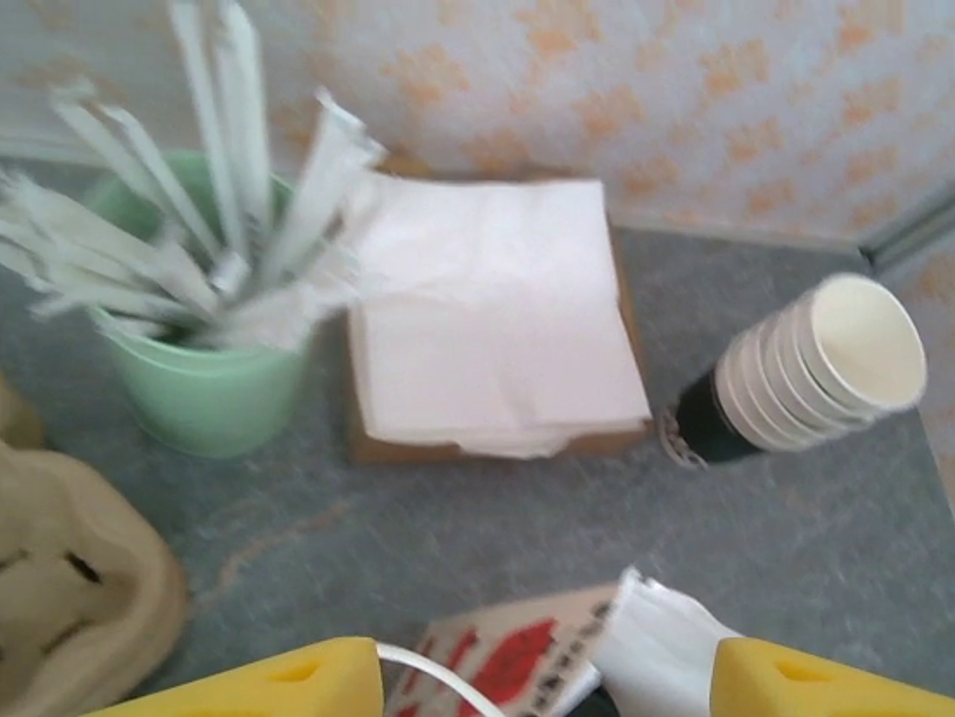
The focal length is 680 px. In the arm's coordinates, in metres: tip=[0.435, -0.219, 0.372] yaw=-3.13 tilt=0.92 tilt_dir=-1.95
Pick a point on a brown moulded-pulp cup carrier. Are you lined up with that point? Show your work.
Brown moulded-pulp cup carrier: pixel (71, 581)
Going straight down, the gripper lands at: (284, 681)
Error right in the image ~ -0.106 m
Error up in the image ~ 0.043 m
Image right, in the arm's axes = (cos(yaw), sin(yaw)) = (cos(-3.13), sin(-3.13)) = (-1.000, -0.012)
Image up, in the arm's axes = (-sin(yaw), cos(yaw)) = (0.012, -1.000)
Move = error right * image right + error up * image up = -0.106 * (-1.000, -0.012) + 0.043 * (0.012, -1.000) = (0.107, -0.042) m
New position = tip + move = (0.435, -0.219) + (0.107, -0.042) = (0.542, -0.261) m
Length of the move = sqrt(0.107**2 + (-0.042)**2) = 0.115 m
Lined up (within 0.02 m)? 0.115 >= 0.02, so no
